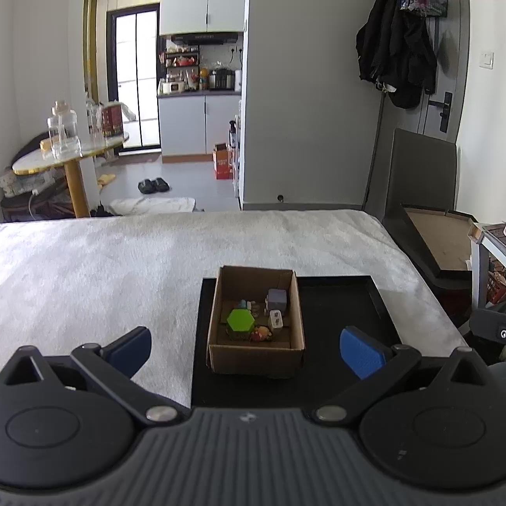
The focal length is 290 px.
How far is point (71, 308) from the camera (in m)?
0.596
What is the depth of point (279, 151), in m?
1.792
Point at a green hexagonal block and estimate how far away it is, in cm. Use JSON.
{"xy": [241, 322], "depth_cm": 52.0}
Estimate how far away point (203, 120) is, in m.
2.679
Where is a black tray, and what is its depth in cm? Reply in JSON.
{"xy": [333, 304], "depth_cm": 63.4}
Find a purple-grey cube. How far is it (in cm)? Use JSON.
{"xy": [277, 297], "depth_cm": 57.8}
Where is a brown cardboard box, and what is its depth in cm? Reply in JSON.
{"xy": [277, 357], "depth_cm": 43.2}
